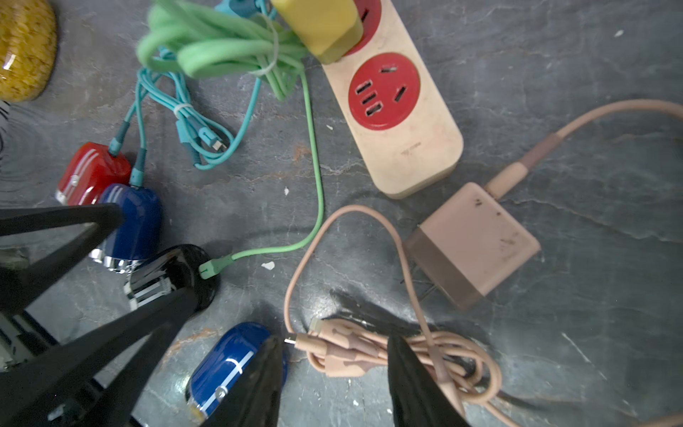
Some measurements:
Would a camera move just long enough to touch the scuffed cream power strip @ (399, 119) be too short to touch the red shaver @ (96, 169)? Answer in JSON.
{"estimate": "yes"}
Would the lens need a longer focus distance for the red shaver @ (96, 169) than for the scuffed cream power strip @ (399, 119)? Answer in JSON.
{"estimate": "yes"}
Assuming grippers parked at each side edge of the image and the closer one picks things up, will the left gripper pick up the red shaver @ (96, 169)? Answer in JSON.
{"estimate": "yes"}
